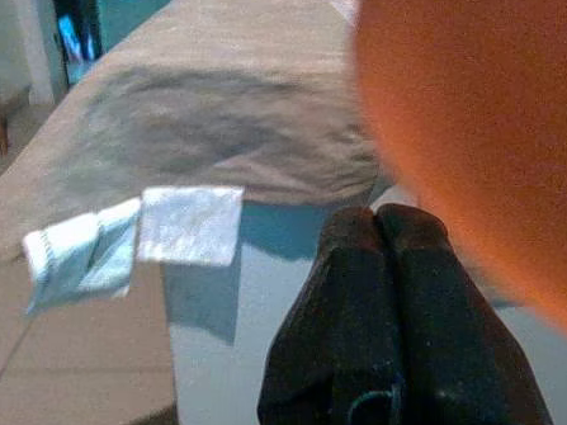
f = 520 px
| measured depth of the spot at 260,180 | 35.8 cm |
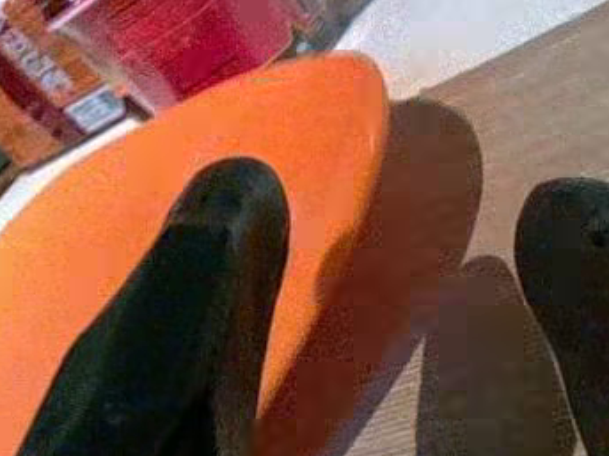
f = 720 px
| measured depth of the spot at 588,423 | 9.2 cm |
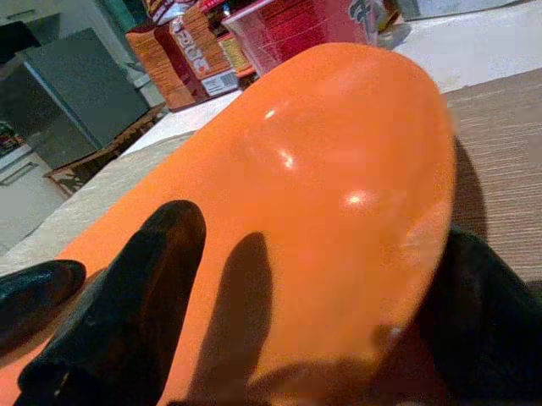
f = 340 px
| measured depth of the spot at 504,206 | 10.6 cm |
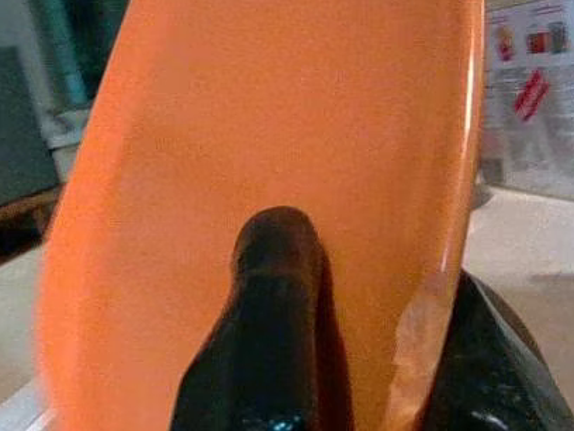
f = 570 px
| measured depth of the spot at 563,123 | 37.5 cm |
